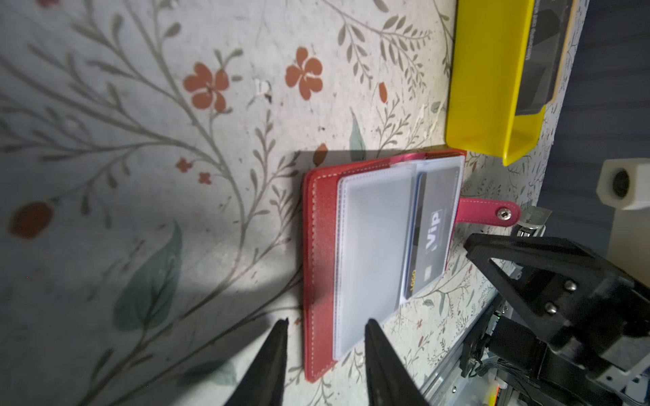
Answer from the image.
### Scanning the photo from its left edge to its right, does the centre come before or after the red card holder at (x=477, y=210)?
before

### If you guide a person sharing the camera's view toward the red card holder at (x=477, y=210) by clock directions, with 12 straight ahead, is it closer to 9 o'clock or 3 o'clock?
3 o'clock

